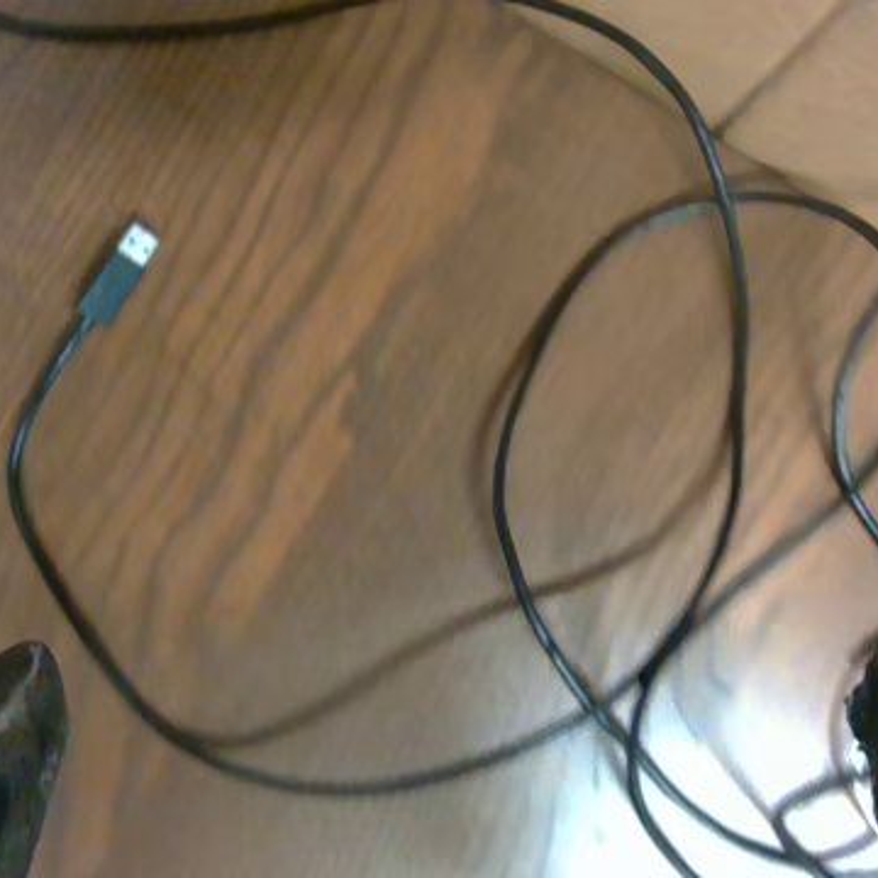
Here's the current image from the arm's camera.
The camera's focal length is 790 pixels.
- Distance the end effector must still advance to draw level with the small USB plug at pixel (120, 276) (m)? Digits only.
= 0.232
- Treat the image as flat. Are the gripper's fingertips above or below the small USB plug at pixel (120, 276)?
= below
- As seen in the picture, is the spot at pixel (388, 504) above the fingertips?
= yes
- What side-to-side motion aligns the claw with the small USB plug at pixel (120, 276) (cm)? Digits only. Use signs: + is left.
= +12.8
